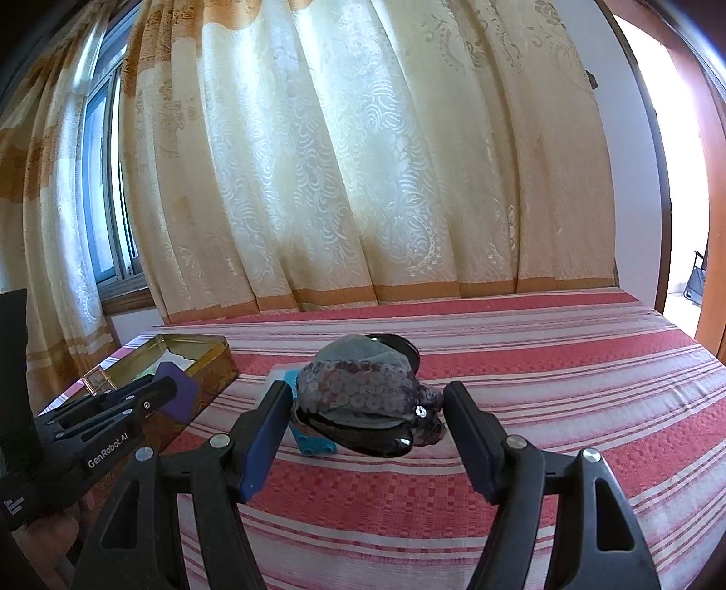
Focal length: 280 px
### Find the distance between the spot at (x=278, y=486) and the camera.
7.0 inches

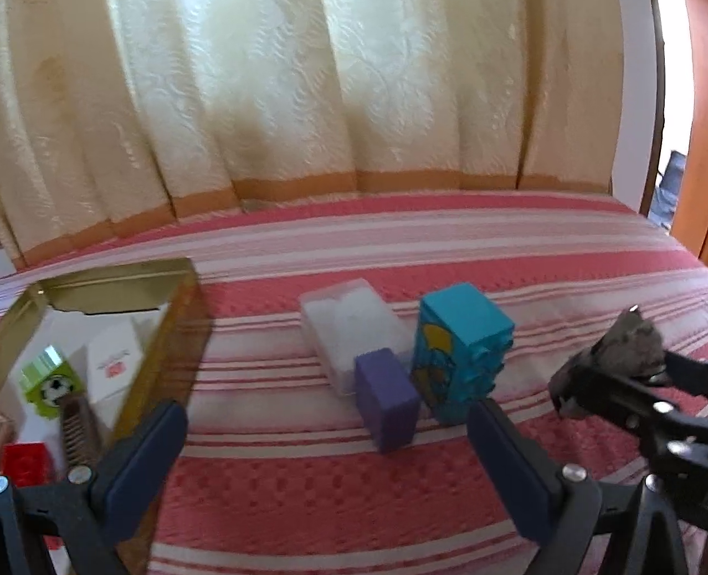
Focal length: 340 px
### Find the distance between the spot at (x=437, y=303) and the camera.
6.2 inches

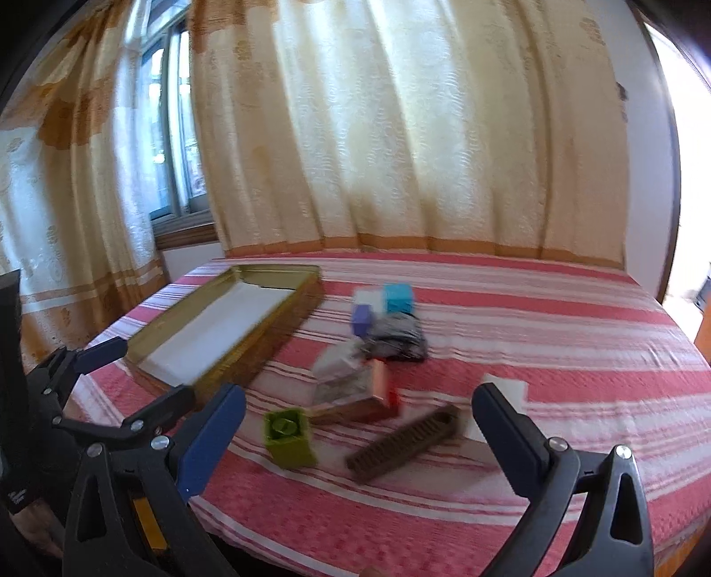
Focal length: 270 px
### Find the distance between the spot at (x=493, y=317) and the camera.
13.5 inches

